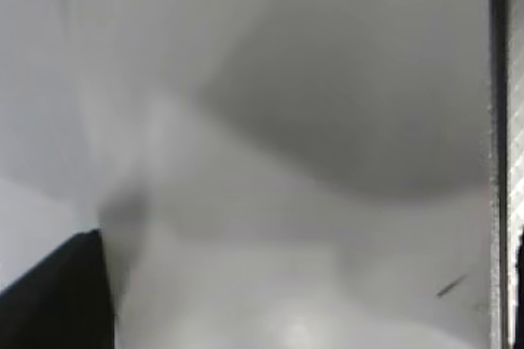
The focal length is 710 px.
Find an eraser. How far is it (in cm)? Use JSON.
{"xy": [288, 168], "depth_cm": 10.6}
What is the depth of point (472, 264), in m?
0.109
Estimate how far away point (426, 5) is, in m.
0.099
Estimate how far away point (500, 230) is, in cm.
14.4
